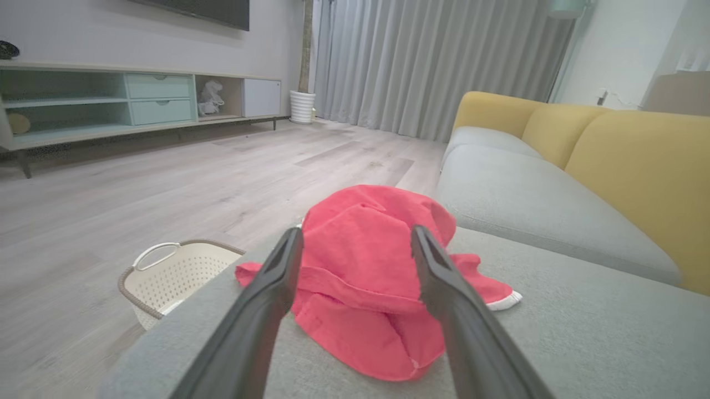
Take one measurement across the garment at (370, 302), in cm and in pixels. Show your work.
Physical span ≈ 19.9 cm
Endpoints: (364, 373), (380, 186)
Apparent span = √((380 − 364)² + (373 − 186)²) = 188 px
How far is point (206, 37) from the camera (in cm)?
215.1
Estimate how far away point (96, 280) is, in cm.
73.0
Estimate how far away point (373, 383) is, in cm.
21.9
